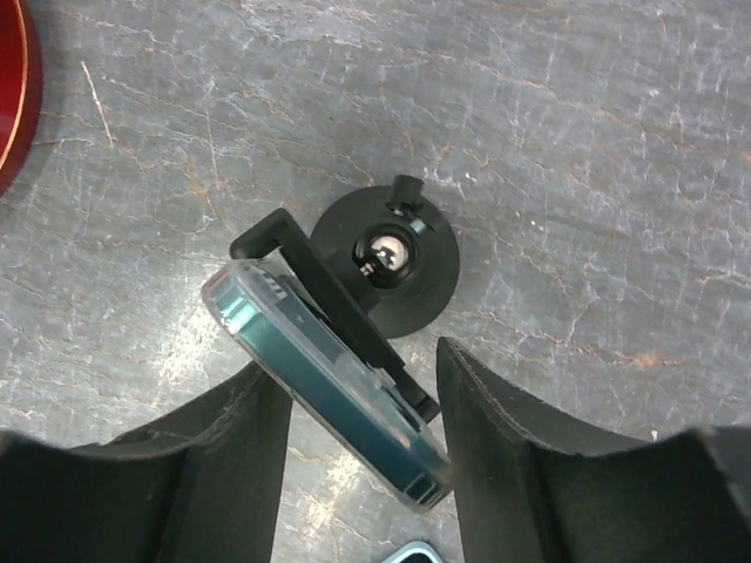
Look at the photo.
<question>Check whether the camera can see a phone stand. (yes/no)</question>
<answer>Yes.</answer>
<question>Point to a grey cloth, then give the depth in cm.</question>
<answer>This image doesn't seem to have a grey cloth in it.</answer>
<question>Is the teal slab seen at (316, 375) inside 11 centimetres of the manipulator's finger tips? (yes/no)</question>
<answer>Yes.</answer>
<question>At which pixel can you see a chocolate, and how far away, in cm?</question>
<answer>This image doesn't seem to have a chocolate in it.</answer>
